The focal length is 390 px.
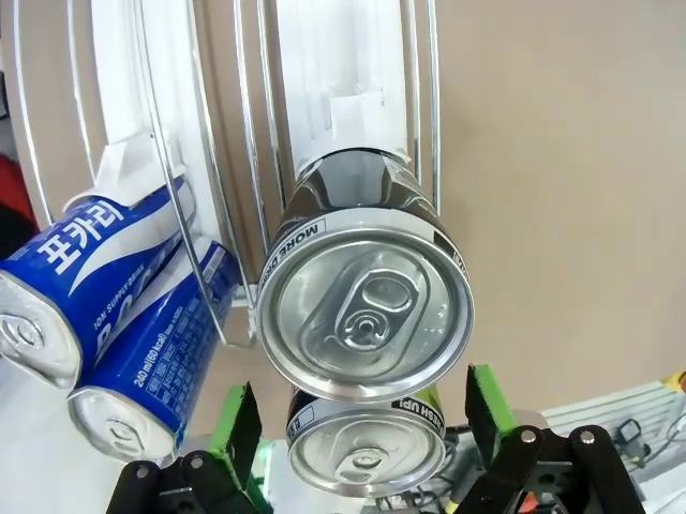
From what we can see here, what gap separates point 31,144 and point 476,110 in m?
0.300

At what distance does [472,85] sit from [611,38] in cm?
10.7

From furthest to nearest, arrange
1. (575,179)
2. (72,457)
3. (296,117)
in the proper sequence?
(72,457)
(575,179)
(296,117)

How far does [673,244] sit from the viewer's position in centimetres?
24.3

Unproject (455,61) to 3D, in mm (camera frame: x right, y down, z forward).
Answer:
(58, -119, 187)

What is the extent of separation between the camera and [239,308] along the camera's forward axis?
0.269 m

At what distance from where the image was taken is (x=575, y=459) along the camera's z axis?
0.083 m

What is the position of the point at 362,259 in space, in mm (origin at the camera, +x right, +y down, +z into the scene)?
(3, -4, 88)

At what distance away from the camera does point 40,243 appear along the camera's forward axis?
11.0cm

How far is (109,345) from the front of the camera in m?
0.135

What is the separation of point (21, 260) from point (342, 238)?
11.2cm

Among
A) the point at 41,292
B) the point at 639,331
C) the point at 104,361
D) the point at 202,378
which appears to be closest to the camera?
the point at 41,292

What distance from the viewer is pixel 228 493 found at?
0.272 feet

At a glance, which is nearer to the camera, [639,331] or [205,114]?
[205,114]

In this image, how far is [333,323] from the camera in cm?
9.5

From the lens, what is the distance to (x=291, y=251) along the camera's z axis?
8.6cm

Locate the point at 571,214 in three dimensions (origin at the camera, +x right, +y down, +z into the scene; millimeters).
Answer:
(151, -42, 233)

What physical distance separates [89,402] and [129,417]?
0.059 ft

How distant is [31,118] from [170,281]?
0.175 meters

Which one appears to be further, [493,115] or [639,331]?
[639,331]

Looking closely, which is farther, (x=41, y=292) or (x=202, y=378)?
(x=202, y=378)

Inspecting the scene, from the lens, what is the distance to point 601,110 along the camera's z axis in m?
0.196

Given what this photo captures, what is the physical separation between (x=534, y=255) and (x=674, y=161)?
14.2 cm
